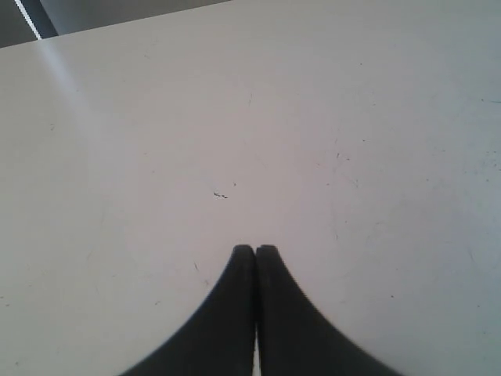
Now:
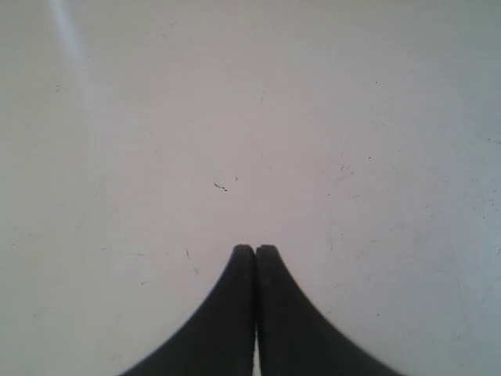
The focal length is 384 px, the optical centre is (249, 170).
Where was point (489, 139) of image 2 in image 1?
[483, 100]
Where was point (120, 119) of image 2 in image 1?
[116, 146]
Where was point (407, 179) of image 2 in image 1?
[404, 156]
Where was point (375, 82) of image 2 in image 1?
[360, 64]
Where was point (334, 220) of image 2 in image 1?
[335, 209]
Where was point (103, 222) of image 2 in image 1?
[111, 249]
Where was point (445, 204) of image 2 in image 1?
[445, 174]
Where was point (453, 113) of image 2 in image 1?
[443, 80]
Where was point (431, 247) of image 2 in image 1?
[436, 220]
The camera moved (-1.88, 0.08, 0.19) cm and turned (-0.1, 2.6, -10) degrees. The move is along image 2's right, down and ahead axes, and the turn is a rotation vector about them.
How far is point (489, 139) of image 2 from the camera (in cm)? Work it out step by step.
Match in image 1: (483, 100)
Lens distortion: small
With the camera's turn undone = (483, 100) rotated by (0.1, -2.6, 10) degrees = (468, 140)
Shift in x = 468 − 489 = -21 px
Pixels from centre = 468 − 249 = 219 px
Depth = (focal length × move right − pixels from centre × move ahead) ÷ shift = (384 × (-1.88) − 219 × 0.19) ÷ (-21) = (-721.92 − 41.61) ÷ (-21) = -763.53 ÷ (-21) = 36.4 cm
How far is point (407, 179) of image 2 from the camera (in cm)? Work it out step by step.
Match in image 1: (404, 156)
Lens distortion: small
With the camera's turn undone = (404, 156) rotated by (0.1, -2.6, 10) degrees = (384, 181)
Shift in x = 384 − 407 = -23 px
Pixels from centre = 384 − 249 = 135 px
Depth = (focal length × move right − pixels from centre × move ahead) ÷ shift = (384 × (-1.88) − 135 × 0.19) ÷ (-23) = (-721.92 − 25.65) ÷ (-23) = -747.57 ÷ (-23) = 32.5 cm
